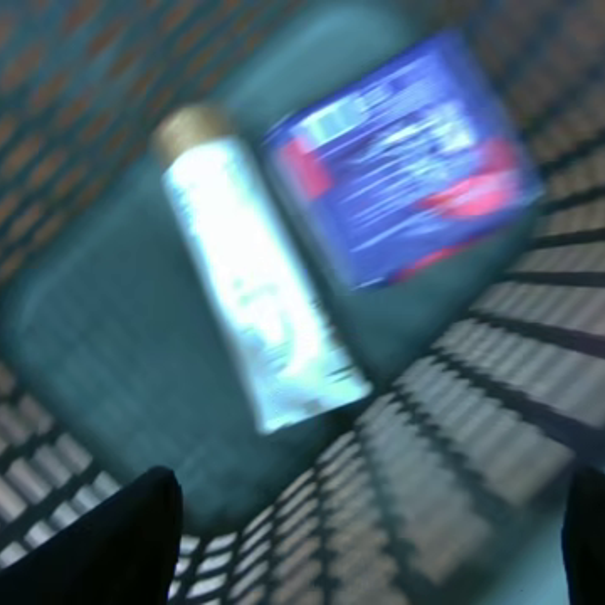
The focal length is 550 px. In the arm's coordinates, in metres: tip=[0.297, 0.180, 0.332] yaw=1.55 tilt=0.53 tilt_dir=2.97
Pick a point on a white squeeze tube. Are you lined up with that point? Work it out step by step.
White squeeze tube: pixel (299, 375)
Where the gripper would land: (327, 382)
Error right in the picture ≈ -0.019 m
Error up in the picture ≈ 0.005 m
Picture right, in the arm's axes = (cos(yaw), sin(yaw)) = (cos(1.55), sin(1.55)) = (0.021, 1.000)
Picture up, in the arm's axes = (-sin(yaw), cos(yaw)) = (-1.000, 0.021)
Move = error right × picture right + error up × picture up = -0.019 × (0.021, 1.000) + 0.005 × (-1.000, 0.021) = (-0.005, -0.019) m
Target = tip + move = (0.297, 0.180) + (-0.005, -0.019) = (0.292, 0.161) m
Length of the move = √((-0.005)² + (-0.019)²) = 0.01965 m
Lined up (within 0.02 m)? 0.01965 < 0.02, so yes
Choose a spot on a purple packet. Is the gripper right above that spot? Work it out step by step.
Purple packet: pixel (400, 162)
Where the gripper would land: (327, 382)
Error right in the picture ≈ 0.045 m
Error up in the picture ≈ 0.145 m
Picture right, in the arm's axes = (cos(yaw), sin(yaw)) = (cos(1.55), sin(1.55)) = (0.021, 1.000)
Picture up, in the arm's axes = (-sin(yaw), cos(yaw)) = (-1.000, 0.021)
Move = error right × picture right + error up × picture up = 0.045 × (0.021, 1.000) + 0.145 × (-1.000, 0.021) = (-0.144, 0.048) m
Target = tip + move = (0.297, 0.180) + (-0.144, 0.048) = (0.153, 0.228) m
Length of the move = √((-0.144)² + 0.048²) = 0.152 m
Lined up (within 0.02 m)? 0.152 ≥ 0.02, so no
